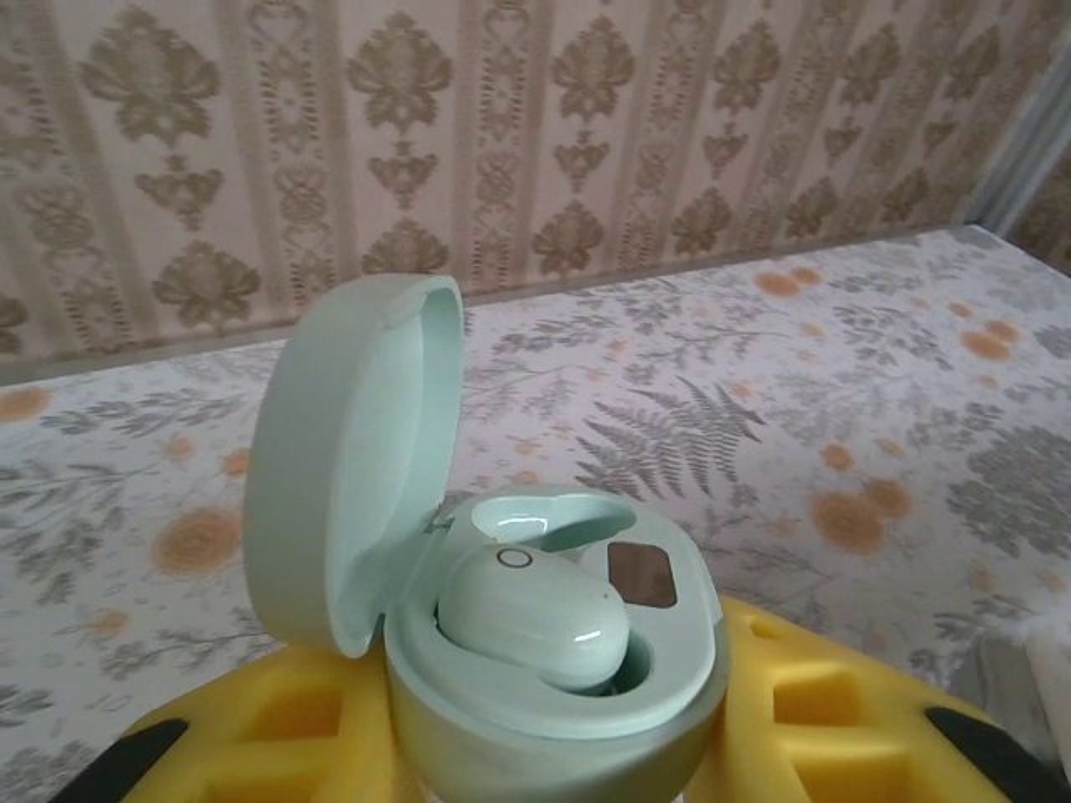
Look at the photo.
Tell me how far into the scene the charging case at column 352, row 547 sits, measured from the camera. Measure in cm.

Around 8.0 centimeters.

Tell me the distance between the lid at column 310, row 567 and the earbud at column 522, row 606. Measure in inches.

They're about 0.8 inches apart.

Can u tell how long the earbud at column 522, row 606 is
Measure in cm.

2.0 centimeters or so.

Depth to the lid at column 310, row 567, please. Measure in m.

It's roughly 0.059 meters from the lens.

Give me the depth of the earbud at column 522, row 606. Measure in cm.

The camera is 6.7 centimeters from the earbud at column 522, row 606.

